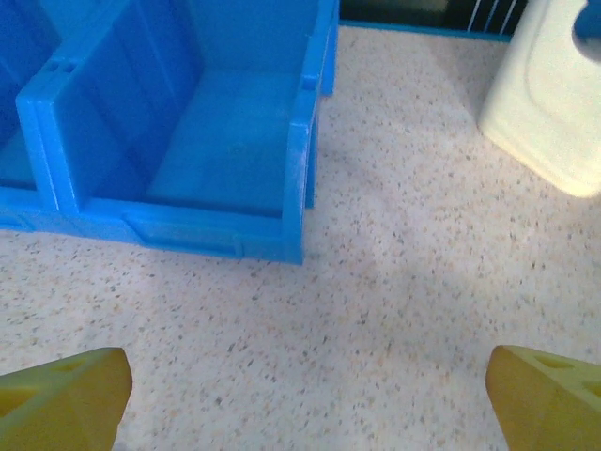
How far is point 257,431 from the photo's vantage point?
0.211 m

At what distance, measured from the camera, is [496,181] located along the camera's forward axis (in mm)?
301

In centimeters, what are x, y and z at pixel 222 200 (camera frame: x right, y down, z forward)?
(-6.4, -2.3, 29.6)

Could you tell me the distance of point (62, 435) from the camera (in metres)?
0.070

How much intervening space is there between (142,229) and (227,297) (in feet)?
0.236

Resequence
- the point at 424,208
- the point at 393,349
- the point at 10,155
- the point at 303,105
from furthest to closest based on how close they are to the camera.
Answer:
1. the point at 10,155
2. the point at 424,208
3. the point at 393,349
4. the point at 303,105

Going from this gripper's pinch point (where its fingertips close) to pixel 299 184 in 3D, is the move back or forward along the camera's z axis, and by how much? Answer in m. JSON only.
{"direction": "forward", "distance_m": 0.106}

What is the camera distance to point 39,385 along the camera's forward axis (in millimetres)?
70

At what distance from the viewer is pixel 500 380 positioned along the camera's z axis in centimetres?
8.7

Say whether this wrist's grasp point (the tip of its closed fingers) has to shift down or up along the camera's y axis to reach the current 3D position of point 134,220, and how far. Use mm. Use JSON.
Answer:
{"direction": "up", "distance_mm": 40}

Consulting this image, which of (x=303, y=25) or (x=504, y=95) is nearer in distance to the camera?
(x=504, y=95)

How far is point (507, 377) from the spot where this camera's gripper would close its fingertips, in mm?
47

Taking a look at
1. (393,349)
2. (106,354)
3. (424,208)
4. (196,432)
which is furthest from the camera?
(424,208)

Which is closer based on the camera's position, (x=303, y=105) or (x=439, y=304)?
(x=303, y=105)

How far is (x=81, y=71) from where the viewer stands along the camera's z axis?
0.215 metres

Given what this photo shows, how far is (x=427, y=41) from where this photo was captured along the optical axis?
408mm

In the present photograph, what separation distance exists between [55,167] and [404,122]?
27.9 centimetres

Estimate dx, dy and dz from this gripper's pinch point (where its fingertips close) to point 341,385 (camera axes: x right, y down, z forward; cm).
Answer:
(2.3, 6.0, 12.9)

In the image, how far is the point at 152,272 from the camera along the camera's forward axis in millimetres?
266

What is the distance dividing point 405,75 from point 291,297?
10.43 inches

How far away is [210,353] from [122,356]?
15.1cm

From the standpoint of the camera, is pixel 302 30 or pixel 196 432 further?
pixel 302 30

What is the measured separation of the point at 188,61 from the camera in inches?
13.73

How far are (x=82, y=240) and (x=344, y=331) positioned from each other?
0.693 ft

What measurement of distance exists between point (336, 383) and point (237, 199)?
157 millimetres

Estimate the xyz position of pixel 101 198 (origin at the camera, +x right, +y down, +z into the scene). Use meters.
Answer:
(-0.134, -0.021, 0.245)

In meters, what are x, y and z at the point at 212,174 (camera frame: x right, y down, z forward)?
(-0.075, -0.046, 0.311)
